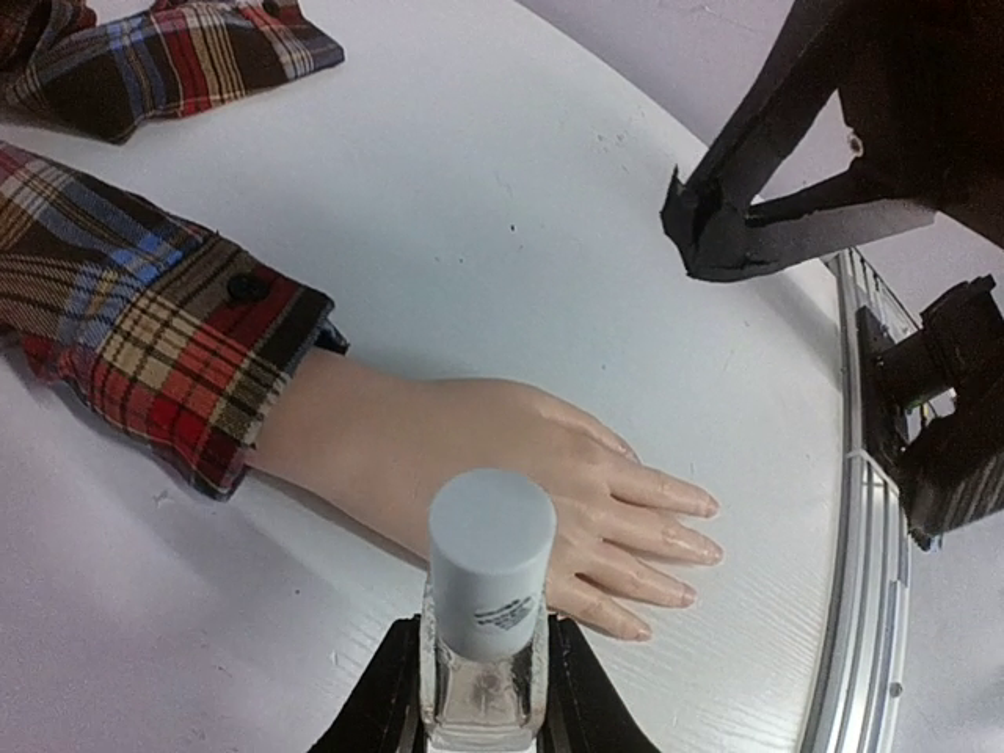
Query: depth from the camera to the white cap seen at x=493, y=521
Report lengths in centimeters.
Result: Estimated at 6.1 cm.
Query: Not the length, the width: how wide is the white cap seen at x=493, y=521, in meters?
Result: About 0.014 m across.
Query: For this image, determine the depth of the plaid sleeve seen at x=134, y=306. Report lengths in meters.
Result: Estimated at 0.126 m.
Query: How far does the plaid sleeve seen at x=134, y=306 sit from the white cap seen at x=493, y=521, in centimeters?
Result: Approximately 12.4 cm.
